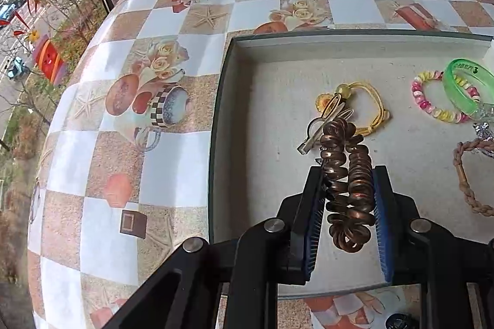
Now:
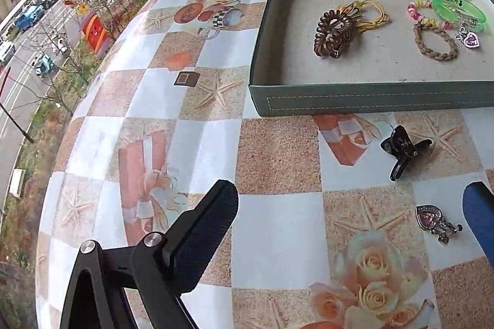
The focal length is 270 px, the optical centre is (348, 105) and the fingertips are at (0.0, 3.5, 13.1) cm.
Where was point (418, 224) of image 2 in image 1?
out of view
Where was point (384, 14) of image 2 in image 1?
[382, 108]
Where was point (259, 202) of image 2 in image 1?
out of view
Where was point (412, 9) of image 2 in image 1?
[419, 93]
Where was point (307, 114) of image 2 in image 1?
[295, 297]
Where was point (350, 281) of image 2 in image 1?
out of view
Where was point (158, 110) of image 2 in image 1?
[113, 271]
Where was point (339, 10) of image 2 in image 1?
[319, 107]
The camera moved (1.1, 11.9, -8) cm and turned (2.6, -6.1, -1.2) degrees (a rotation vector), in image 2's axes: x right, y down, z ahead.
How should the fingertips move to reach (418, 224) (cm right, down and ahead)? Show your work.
Same point in image 1: out of view, so can't triangulate
Depth: about 16.2 cm
Right of the camera: about 4.6 cm
Down from the camera: about 7.9 cm
From the fingertips = (right, down, depth) - fingertips = (4.6, 7.9, 16.2) - (0.0, 3.5, 13.1) = (4.6, 4.4, 3.1) cm
If I closed now, would that point be between the fingertips? no
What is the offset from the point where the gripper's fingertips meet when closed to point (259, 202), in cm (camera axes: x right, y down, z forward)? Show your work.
Same point in image 1: out of view, so can't triangulate
Depth: about 17.0 cm
Right of the camera: about -6.1 cm
Down from the camera: about 6.7 cm
From the fingertips = (right, down, depth) - fingertips = (-6.1, 6.7, 17.0) - (0.0, 3.5, 13.1) = (-6.1, 3.2, 3.9) cm
If I closed now, would that point be between the fingertips? no
